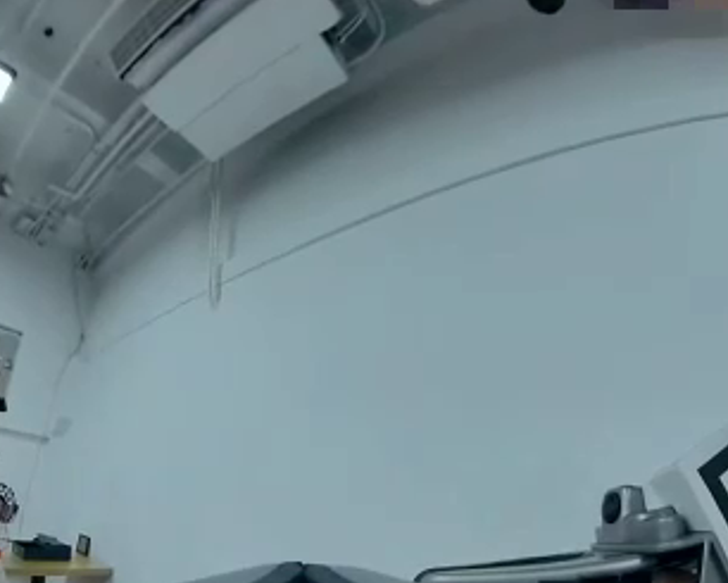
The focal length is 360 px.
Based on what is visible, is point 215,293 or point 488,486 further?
point 215,293

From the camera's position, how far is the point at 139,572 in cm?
111.4

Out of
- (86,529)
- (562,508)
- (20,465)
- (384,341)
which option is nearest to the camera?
(562,508)

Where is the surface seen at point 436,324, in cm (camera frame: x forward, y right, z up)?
(112.3, 22.5, -9.9)

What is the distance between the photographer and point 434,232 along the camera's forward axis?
130.4 cm

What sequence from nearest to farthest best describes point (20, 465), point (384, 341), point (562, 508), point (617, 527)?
point (617, 527) < point (562, 508) < point (384, 341) < point (20, 465)

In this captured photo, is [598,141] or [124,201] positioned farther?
[124,201]

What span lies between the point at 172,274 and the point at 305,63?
1.376m

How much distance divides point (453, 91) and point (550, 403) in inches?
56.76

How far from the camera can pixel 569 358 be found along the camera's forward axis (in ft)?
2.988

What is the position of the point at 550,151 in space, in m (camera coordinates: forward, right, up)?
(1.267, 0.664, 0.520)

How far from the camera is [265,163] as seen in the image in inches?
83.56

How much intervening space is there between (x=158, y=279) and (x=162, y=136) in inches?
36.69

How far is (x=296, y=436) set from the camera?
113.3 cm

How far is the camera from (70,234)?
2520 mm

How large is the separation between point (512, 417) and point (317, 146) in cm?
163.8

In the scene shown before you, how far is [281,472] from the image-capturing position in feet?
3.569

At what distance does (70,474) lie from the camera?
172.4 cm

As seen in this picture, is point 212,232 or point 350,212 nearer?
point 350,212

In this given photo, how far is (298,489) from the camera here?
1031 millimetres

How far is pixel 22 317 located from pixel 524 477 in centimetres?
338.2

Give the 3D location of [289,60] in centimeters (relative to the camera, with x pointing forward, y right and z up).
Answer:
(158.1, -30.6, 107.5)

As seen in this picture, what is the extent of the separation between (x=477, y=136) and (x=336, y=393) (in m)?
1.139
